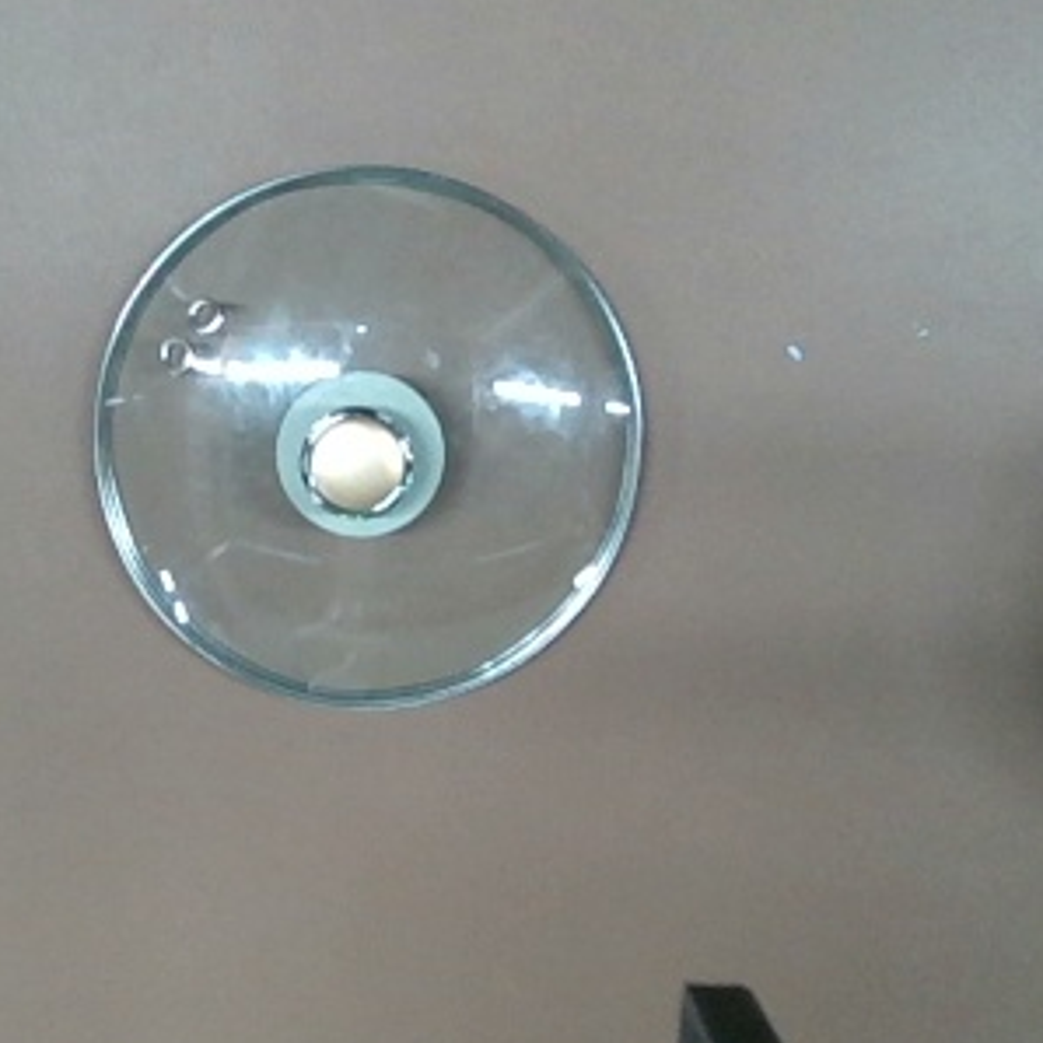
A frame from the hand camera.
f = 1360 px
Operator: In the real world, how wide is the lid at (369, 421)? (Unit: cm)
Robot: 24.0
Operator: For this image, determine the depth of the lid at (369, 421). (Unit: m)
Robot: 0.551
